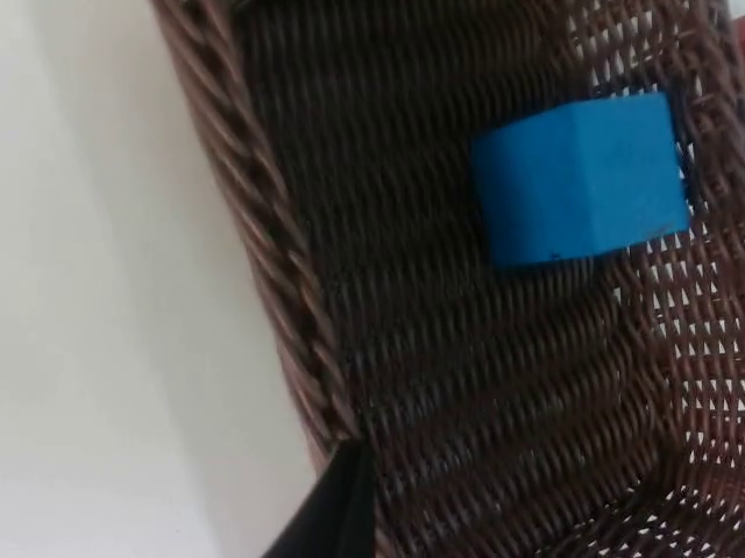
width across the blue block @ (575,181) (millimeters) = 49
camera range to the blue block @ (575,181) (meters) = 0.229
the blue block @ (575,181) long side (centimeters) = 7.9
